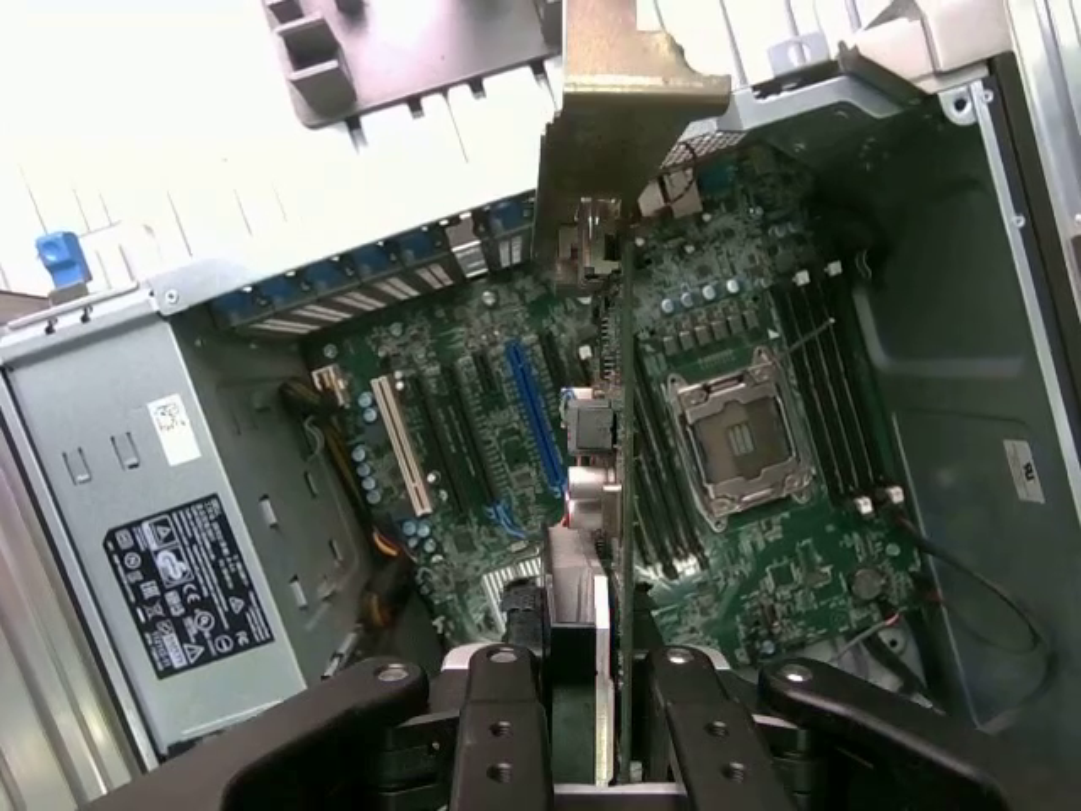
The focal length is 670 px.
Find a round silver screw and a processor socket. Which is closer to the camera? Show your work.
Round silver screw: at (798, 674), depth ≈ 10.4 cm
Processor socket: at (745, 455), depth ≈ 41.0 cm
Compare the depths: 10.4 < 41.0
Answer: round silver screw
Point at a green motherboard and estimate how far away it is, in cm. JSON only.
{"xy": [764, 570], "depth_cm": 41.8}
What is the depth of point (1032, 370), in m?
0.27
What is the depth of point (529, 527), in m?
0.41
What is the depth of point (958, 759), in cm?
8.2
